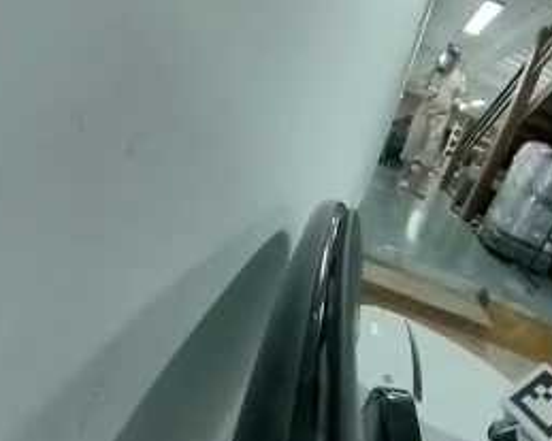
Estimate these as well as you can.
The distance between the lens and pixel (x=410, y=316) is 5.5 feet.
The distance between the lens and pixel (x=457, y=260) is 7.0 feet.
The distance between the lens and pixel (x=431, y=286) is 6.0 feet.
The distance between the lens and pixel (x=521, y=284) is 6.8 feet.
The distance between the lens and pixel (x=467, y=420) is 1.9 feet.
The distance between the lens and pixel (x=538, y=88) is 9.2 feet.
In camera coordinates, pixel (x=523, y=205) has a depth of 8.0 feet.
